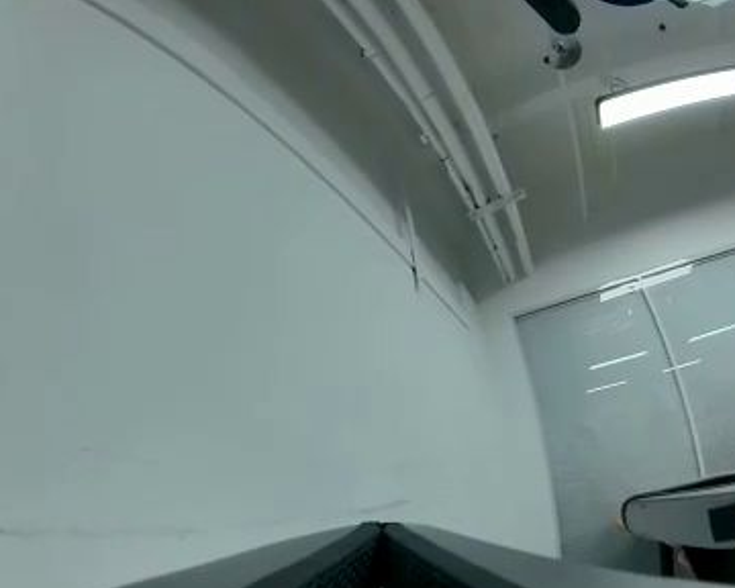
### distance from camera to the spot at pixel (x=529, y=427)? A rough figure will do.
It's about 1.9 meters away.

### The spot at pixel (x=515, y=264) is it farther from camera than the spot at pixel (x=576, y=415)? Answer yes or no.
Yes

### What's the depth to the spot at pixel (x=540, y=309)? A rough figure will do.
It's roughly 2.3 meters from the lens.

